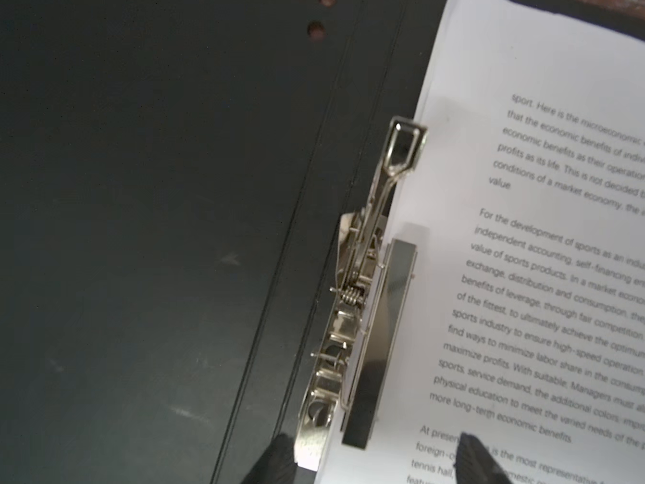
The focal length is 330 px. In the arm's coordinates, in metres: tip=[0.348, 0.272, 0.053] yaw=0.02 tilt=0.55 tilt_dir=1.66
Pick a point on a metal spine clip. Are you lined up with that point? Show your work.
Metal spine clip: pixel (382, 344)
Where the gripper would land: (370, 425)
Offset right in the image: about 0.004 m
Offset up in the image: about 0.025 m
Image right, in the arm's axes = (cos(yaw), sin(yaw)) = (cos(0.02), sin(0.02)) = (1.000, 0.020)
Image up, in the arm's axes = (-sin(yaw), cos(yaw)) = (-0.020, 1.000)
Move = offset right * image right + offset up * image up = 0.004 * (1.000, 0.020) + 0.025 * (-0.020, 1.000) = (0.004, 0.025) m
Goal = tip + move = (0.348, 0.272) + (0.004, 0.025) = (0.352, 0.297) m
Length of the move = sqrt(0.004^2 + 0.025^2) = 0.025 m
Lined up (within 0.02 m)? 0.025 >= 0.02, so no
